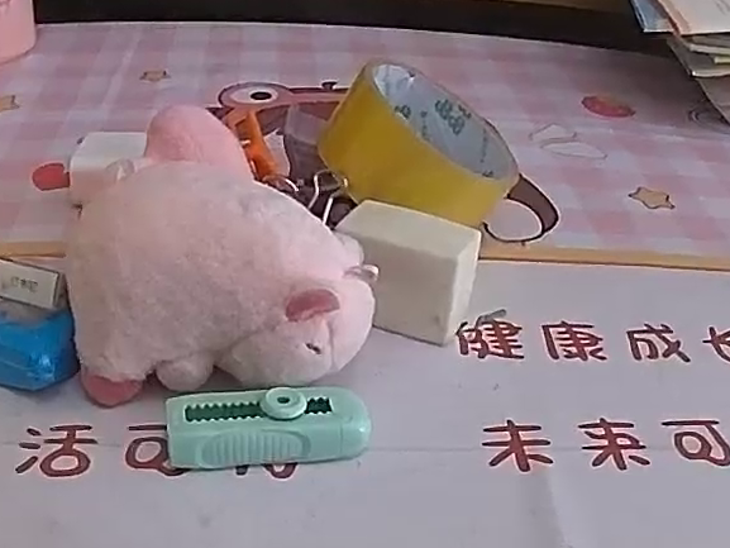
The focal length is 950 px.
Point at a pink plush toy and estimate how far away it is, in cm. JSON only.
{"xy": [195, 270], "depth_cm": 30.2}
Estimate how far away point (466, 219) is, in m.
0.40
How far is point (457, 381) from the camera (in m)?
0.35
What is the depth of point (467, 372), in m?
0.36
